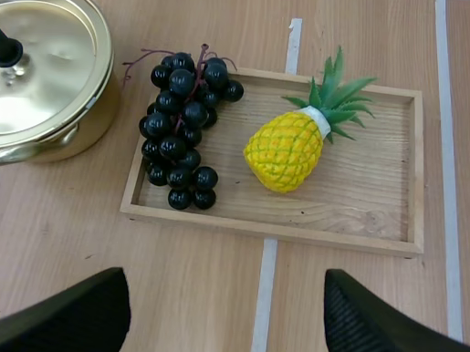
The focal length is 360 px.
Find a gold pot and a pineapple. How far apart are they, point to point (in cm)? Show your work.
Gold pot: pixel (46, 91), depth ≈ 28.4 cm
Pineapple: pixel (283, 152), depth ≈ 27.7 cm
Gap across the image ≈ 19.8 cm
Depth gap = 28.4 - 27.7 = 0.7 cm
Distance = √(gap across the image² + depth gap²) = √(19.8² + 0.7²) = 19.8 cm
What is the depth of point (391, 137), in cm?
34.5
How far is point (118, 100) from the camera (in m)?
0.36
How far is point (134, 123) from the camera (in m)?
0.36
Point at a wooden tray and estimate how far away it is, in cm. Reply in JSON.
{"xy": [360, 201], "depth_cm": 32.5}
